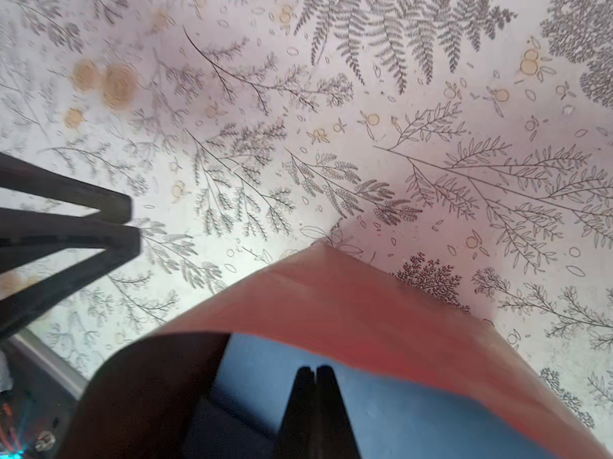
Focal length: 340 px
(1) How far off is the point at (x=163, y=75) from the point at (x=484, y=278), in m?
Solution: 0.298 meters
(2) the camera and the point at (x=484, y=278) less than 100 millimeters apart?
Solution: no
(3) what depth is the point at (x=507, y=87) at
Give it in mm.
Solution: 224 millimeters
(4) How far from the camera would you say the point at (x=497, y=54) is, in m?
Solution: 0.224 meters
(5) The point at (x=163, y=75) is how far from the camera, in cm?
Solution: 29.2 centimeters
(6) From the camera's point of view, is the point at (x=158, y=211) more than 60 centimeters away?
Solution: no
